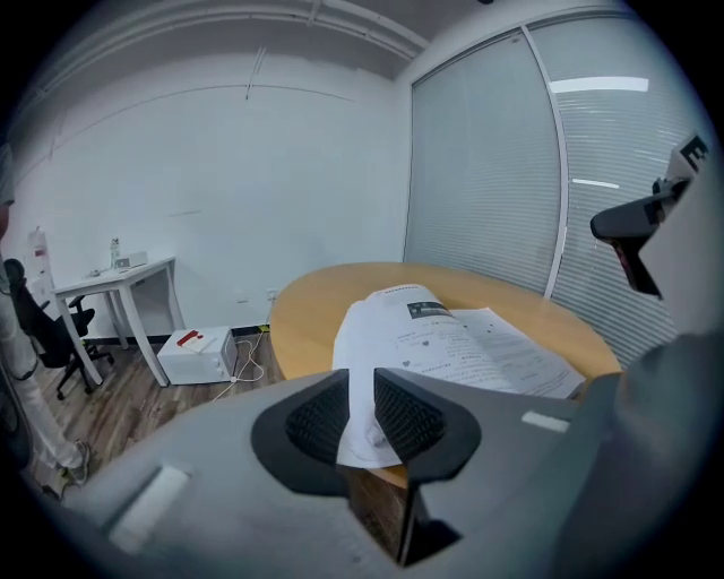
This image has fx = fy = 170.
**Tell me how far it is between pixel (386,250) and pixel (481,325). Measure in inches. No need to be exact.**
Roughly 58 inches in a straight line.

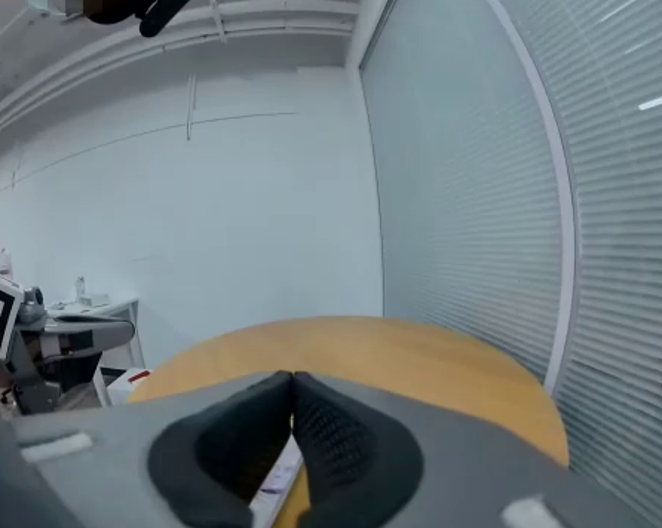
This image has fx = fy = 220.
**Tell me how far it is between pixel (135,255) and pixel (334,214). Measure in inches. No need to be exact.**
Roughly 65 inches in a straight line.

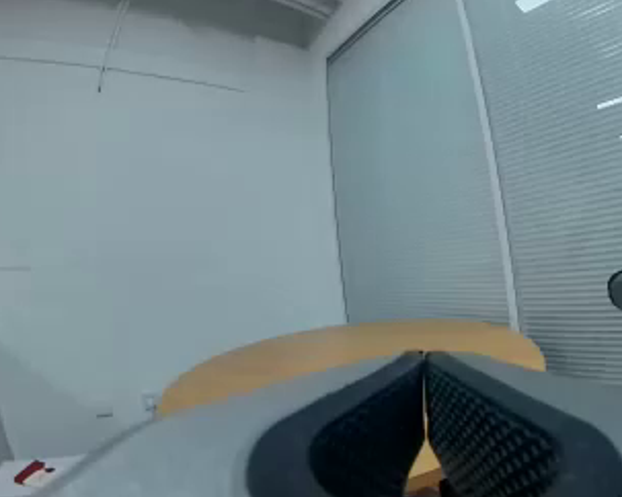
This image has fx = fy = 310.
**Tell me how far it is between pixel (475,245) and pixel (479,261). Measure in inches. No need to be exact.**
Roughly 3 inches in a straight line.

